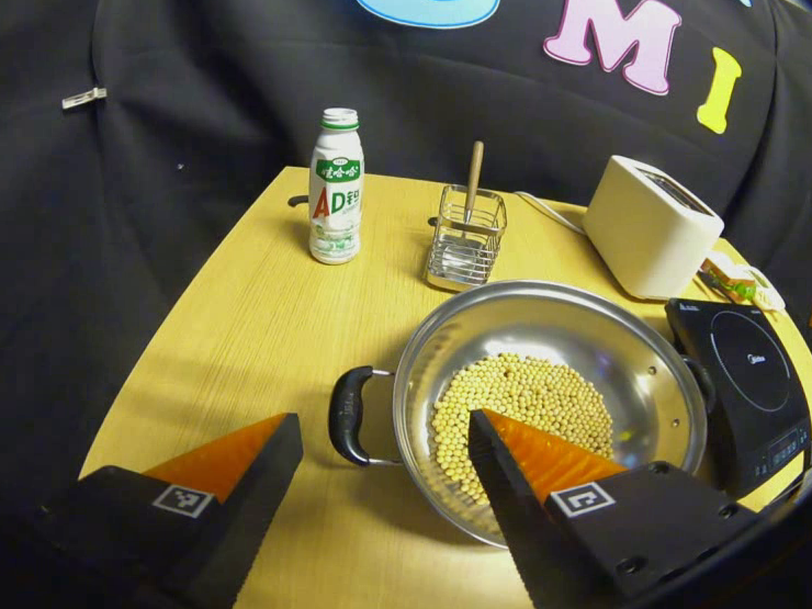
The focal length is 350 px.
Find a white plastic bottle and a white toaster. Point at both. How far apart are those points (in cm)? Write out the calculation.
White plastic bottle: at (338, 161), depth ≈ 35.4 cm
White toaster: at (651, 225), depth ≈ 38.4 cm
Gap in the image plane ≈ 42.4 cm
Depth gap = 38.4 − 35.4 = 3.0 cm
Distance = √(gap in the image plane² + depth gap²) = √(42.4² + 3.0²) = 42.5 cm
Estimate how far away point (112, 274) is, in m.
0.60
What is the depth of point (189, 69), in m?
0.52
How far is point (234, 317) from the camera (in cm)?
33.5
